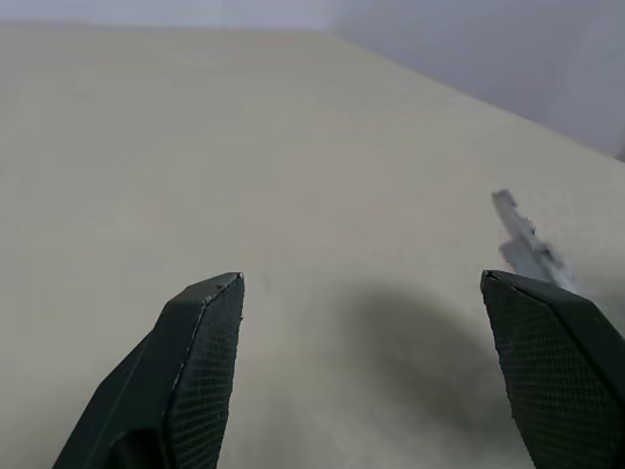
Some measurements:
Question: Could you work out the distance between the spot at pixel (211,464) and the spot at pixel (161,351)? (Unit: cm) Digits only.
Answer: 2.3

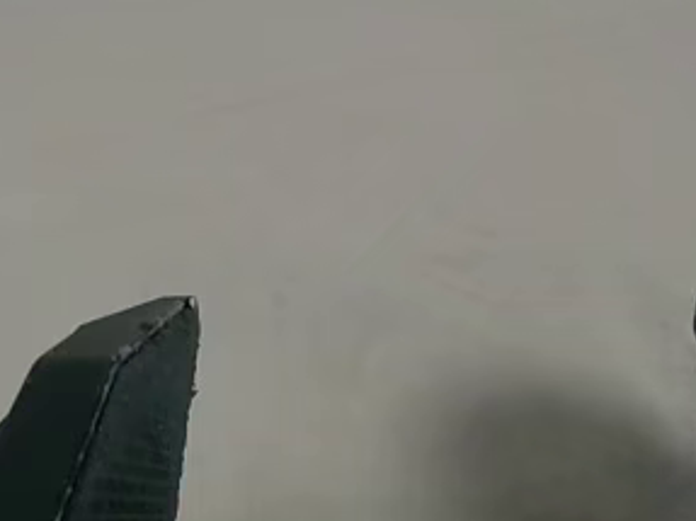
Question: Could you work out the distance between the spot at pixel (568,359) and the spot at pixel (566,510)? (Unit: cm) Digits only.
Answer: 4.8

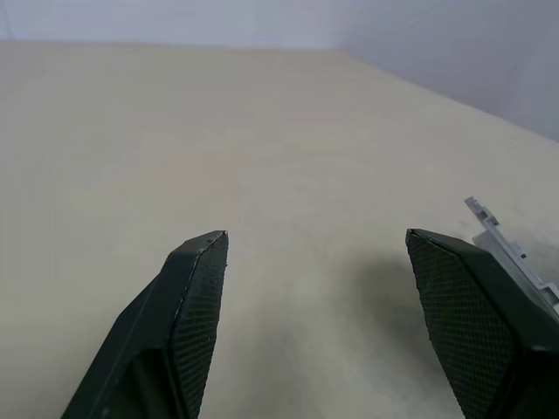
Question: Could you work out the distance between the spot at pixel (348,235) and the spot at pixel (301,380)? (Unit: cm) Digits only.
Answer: 10.9

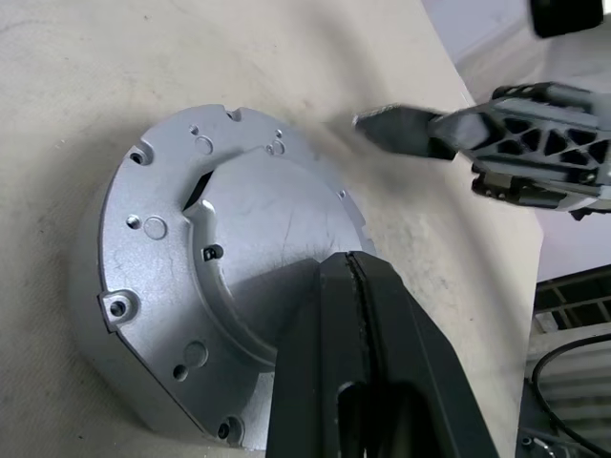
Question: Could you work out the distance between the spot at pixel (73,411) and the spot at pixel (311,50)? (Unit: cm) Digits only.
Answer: 23.2

